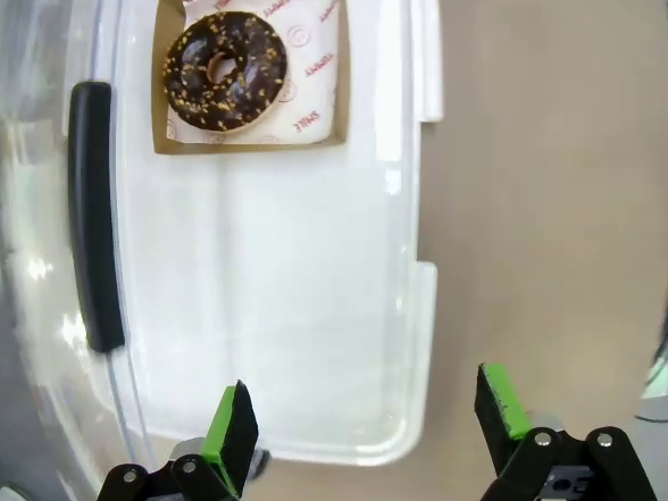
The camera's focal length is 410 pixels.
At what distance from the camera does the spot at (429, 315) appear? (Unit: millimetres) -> Approximately 292 mm
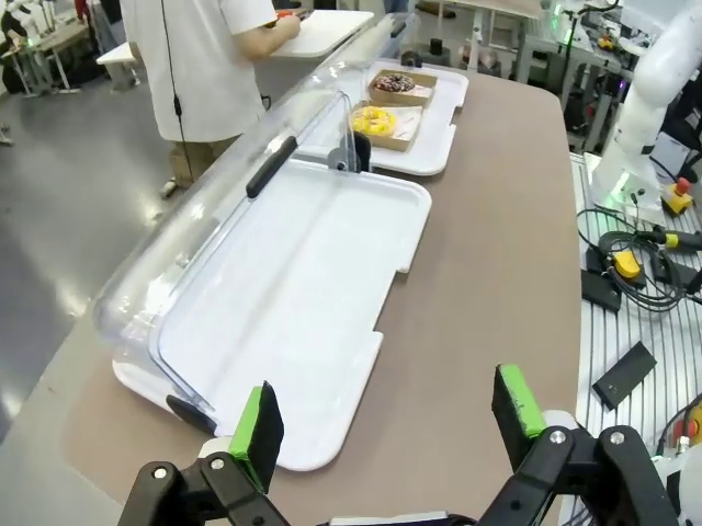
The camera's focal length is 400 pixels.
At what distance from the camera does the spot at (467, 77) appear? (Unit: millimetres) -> Approximately 949 mm
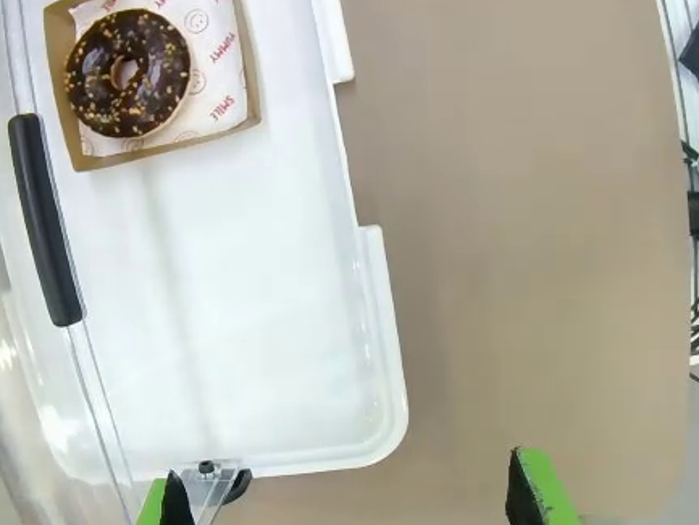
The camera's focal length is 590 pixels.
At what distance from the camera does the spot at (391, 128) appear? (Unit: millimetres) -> Approximately 406 mm
